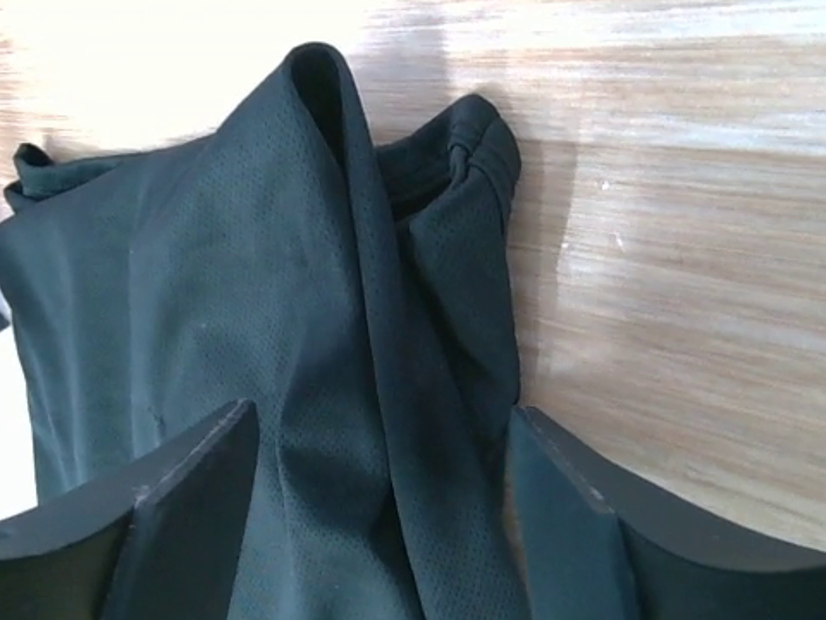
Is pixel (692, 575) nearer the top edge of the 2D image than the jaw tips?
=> No.
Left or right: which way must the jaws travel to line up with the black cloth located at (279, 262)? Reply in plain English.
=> Hmm, left.
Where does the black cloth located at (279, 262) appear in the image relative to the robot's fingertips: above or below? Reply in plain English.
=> The black cloth located at (279, 262) appears above the robot's fingertips in the image.
